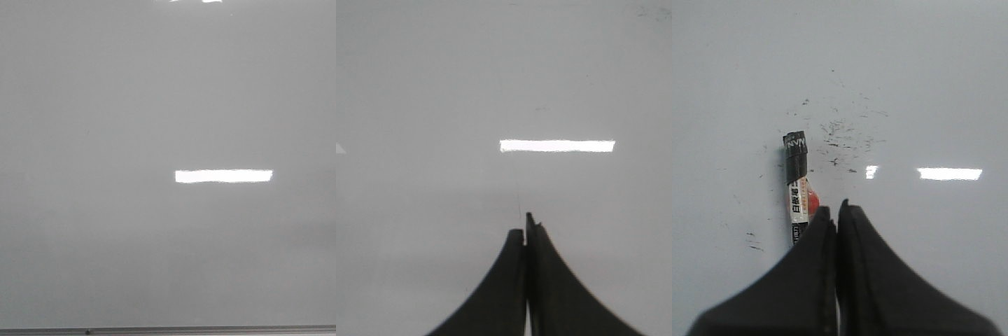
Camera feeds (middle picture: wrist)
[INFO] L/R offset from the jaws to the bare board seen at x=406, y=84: Left: 4 inches.
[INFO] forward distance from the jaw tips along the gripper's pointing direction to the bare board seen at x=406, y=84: 9 inches.
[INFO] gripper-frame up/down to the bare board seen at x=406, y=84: Up: 1 inch.
